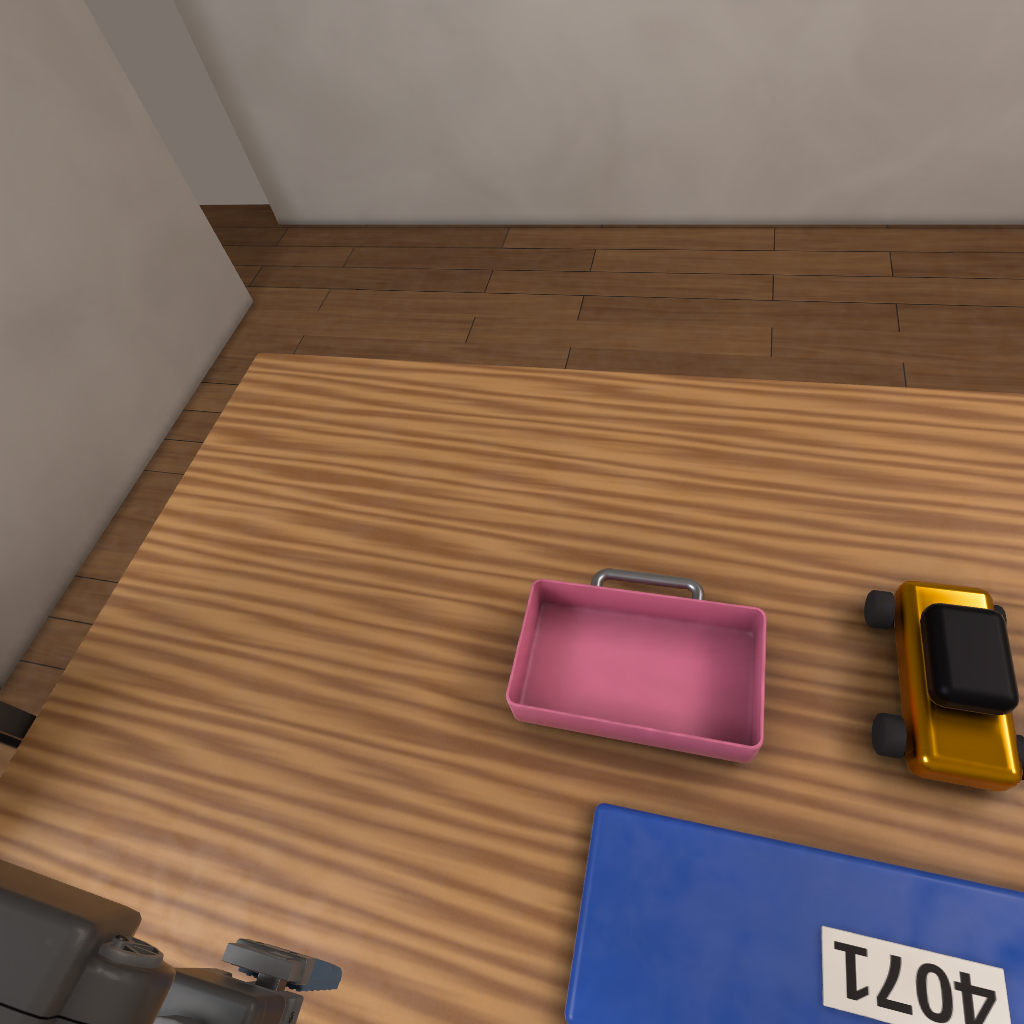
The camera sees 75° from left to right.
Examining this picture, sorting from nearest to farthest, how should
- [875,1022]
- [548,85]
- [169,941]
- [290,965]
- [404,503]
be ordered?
[290,965], [875,1022], [169,941], [404,503], [548,85]

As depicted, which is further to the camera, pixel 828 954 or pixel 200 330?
pixel 200 330

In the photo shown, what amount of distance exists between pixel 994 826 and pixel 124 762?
797 mm

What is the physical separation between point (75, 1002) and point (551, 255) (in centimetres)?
231.8

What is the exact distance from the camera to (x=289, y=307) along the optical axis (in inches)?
91.37

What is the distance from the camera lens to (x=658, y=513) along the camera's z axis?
75.3cm

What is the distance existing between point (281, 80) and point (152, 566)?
201.1 centimetres

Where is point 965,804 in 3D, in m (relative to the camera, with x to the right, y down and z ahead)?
(0.374, 0.241, 0.551)

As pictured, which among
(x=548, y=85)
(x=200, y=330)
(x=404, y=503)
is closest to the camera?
(x=404, y=503)

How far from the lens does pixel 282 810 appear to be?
62.9 cm

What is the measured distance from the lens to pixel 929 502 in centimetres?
71.1

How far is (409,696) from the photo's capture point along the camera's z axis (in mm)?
674

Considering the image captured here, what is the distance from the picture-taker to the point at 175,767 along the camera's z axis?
2.192 feet

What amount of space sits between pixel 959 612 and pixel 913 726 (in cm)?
10.5

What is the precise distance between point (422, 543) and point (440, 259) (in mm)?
1831

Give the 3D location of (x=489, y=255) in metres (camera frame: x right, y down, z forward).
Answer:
(-0.078, -0.892, 2.321)

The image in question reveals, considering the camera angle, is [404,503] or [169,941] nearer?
[169,941]

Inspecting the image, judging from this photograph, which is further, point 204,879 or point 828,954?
point 204,879

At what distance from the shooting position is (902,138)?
1896mm

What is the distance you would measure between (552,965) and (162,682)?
0.488 m

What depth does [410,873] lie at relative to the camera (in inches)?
22.93

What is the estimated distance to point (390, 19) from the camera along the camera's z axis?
1940 millimetres

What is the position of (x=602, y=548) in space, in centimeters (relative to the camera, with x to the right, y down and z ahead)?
(10.0, 4.0, 73.8)
